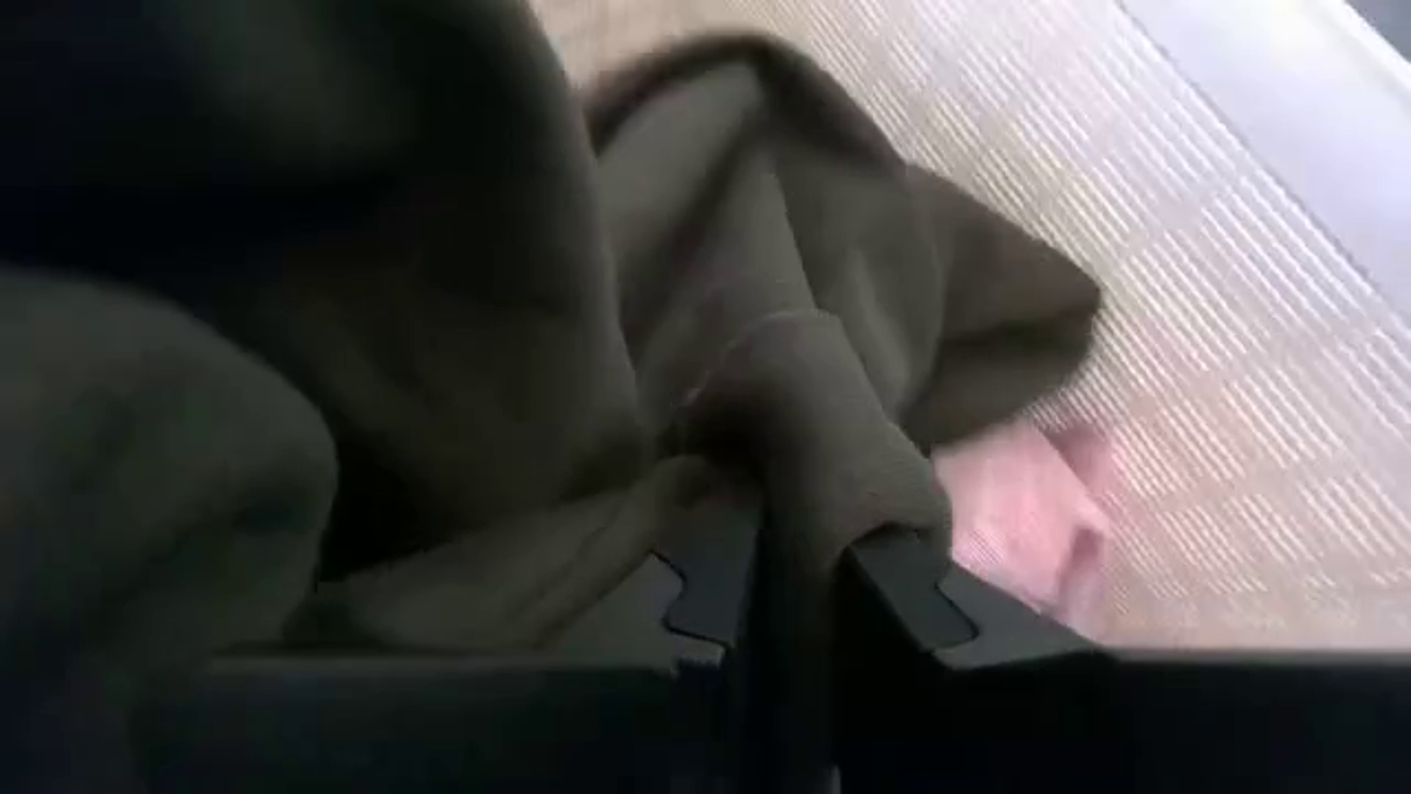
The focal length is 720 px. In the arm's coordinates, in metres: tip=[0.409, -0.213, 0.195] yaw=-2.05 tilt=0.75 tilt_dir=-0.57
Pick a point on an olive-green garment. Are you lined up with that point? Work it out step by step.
Olive-green garment: at (805, 451)
Where the gripper would land if it went straight down: (774, 521)
Gap right in the picture ≈ 0.001 m
Gap up in the picture ≈ 0.005 m
Picture right, in the arm's axes = (cos(yaw), sin(yaw)) = (cos(-2.05), sin(-2.05)) = (-0.461, -0.887)
Picture up, in the arm's axes = (-sin(yaw), cos(yaw)) = (0.887, -0.461)
Move = gap right × picture right + gap up × picture up = 0.001 × (-0.461, -0.887) + 0.005 × (0.887, -0.461) = (0.004, -0.003) m
New position = tip + move = (0.409, -0.213) + (0.004, -0.003) = (0.413, -0.216) m
Length of the move = √(0.004² + (-0.003)²) = 0.005 m
Lined up (within 0.02 m)? 0.005 < 0.02, so yes
